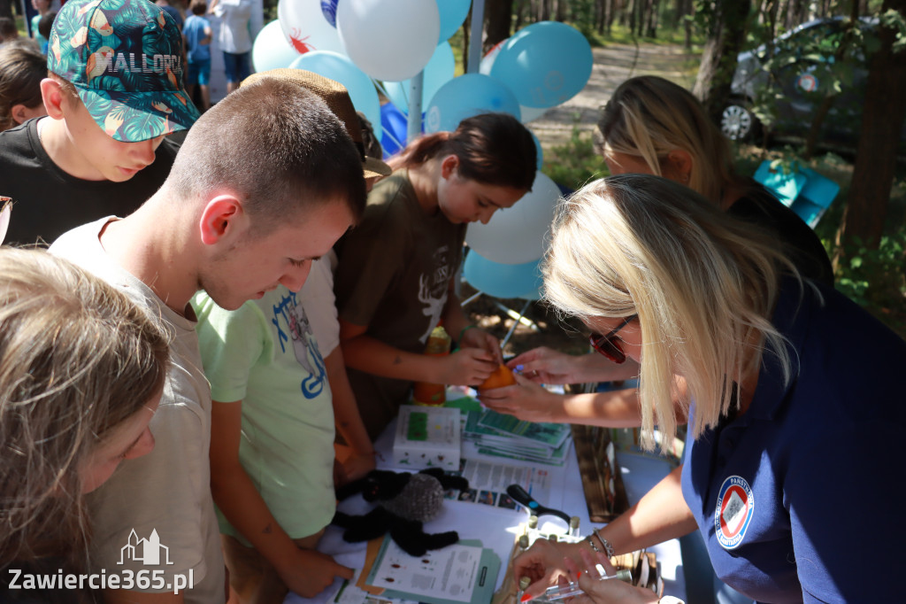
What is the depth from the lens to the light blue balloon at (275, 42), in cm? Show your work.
Opposite edges: (264, 26), (288, 67)
Actual span parallel to the image plane ≈ 25.5 cm
Span in pixels = √((288 - 264)² + (67 - 26)²) = 48 px
Focal length ≈ 630 px
Depth = focal length × actual span / span in pixels = 630 × 25.5 / 48 = 334.7 cm
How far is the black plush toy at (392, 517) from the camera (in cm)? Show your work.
Opposite edges: (335, 490), (467, 489)
Actual span parallel to the image plane ≈ 35.5 cm
Span in pixels = √((467 - 335)² + (490 - 489)²) = 132 px
Depth = focal length × actual span / span in pixels = 630 × 35.5 / 132 = 169.4 cm
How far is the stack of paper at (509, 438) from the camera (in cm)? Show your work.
Opposite edges: (463, 428), (565, 448)
Actual span parallel to the image plane ≈ 34.7 cm
Span in pixels = √((565 - 463)² + (448 - 428)²) = 104 px
Depth = focal length × actual span / span in pixels = 630 × 34.7 / 104 = 210.2 cm
